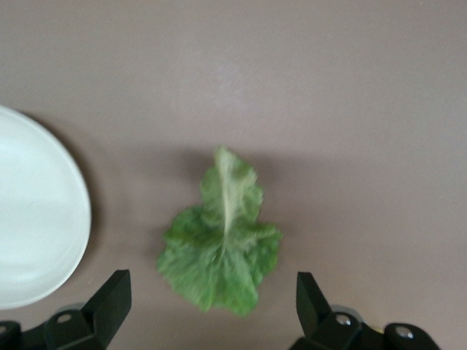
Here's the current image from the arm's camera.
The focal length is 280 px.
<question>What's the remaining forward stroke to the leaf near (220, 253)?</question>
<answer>11.2 cm</answer>
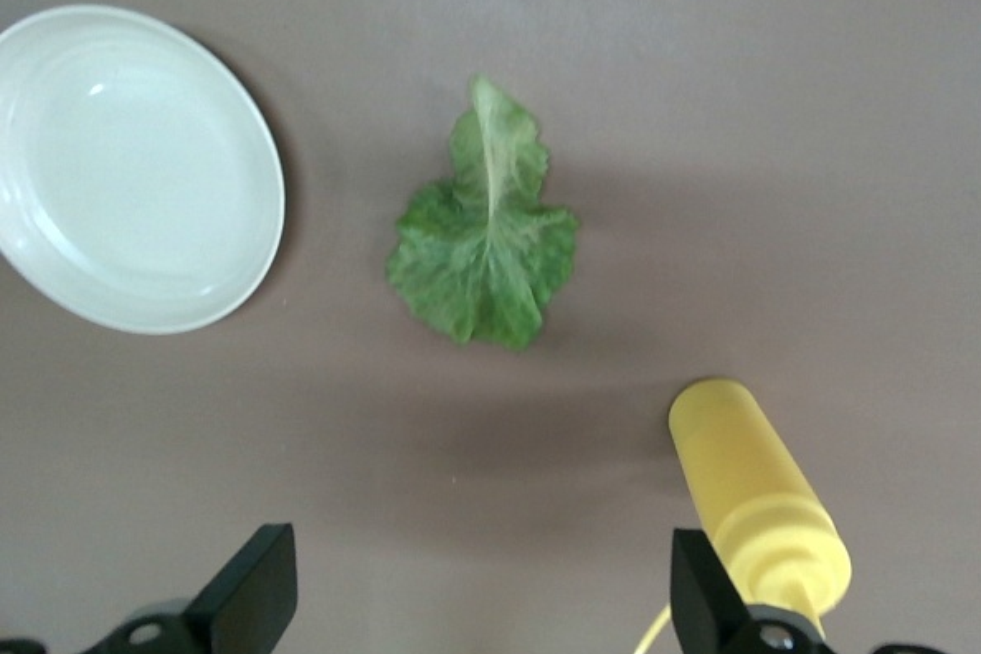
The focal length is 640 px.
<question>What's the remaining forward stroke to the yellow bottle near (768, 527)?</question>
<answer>13.2 cm</answer>
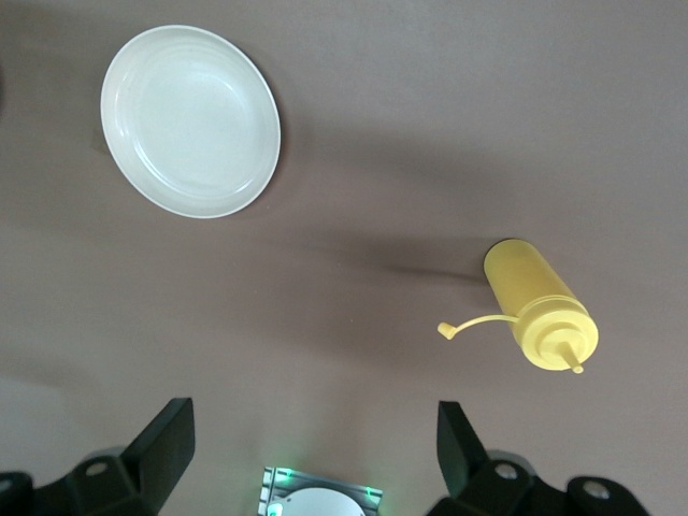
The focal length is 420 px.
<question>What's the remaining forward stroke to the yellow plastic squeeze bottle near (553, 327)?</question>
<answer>17.3 cm</answer>
